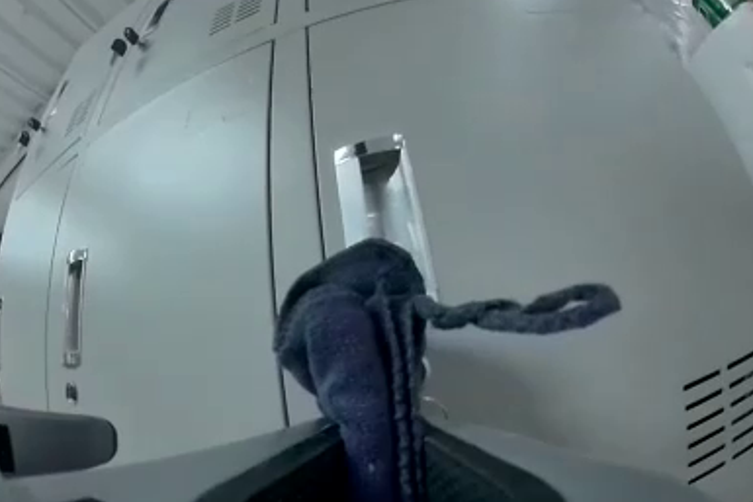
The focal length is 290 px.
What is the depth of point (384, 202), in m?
0.16
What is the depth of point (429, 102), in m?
0.17
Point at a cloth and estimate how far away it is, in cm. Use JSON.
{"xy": [351, 329], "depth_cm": 9.4}
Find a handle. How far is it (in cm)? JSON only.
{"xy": [376, 190], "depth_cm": 15.9}
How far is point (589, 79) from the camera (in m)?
0.15
